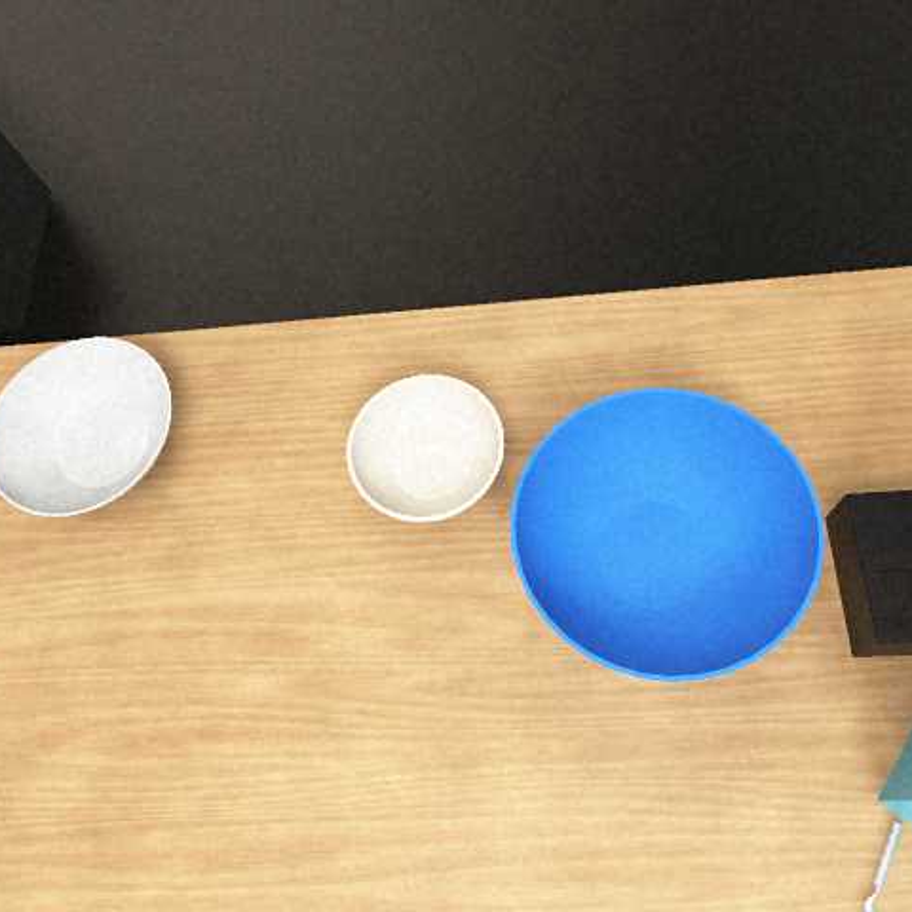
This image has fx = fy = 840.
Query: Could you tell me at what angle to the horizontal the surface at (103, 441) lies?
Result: 0 degrees
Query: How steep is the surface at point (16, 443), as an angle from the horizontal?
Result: 47 degrees
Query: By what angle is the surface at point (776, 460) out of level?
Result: 73 degrees
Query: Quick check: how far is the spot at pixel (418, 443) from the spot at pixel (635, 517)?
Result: 15.8 centimetres
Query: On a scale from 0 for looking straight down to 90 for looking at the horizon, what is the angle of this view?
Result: 24 degrees
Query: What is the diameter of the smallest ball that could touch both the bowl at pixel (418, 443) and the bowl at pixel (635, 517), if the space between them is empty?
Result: 3.0 centimetres
